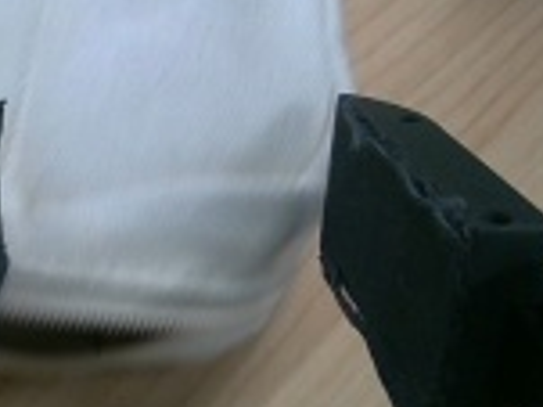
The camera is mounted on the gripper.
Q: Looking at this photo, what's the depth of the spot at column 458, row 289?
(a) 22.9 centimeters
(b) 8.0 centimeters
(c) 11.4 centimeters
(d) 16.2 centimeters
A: b
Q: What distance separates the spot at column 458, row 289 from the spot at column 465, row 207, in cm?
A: 0.8 centimeters
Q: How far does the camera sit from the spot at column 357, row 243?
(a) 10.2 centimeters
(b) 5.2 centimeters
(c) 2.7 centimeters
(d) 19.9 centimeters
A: a
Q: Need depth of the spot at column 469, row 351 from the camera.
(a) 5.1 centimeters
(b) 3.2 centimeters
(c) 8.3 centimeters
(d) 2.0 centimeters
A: c
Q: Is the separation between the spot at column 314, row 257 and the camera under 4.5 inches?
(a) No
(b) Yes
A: a
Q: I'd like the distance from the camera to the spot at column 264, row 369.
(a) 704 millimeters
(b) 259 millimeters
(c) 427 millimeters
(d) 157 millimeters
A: d
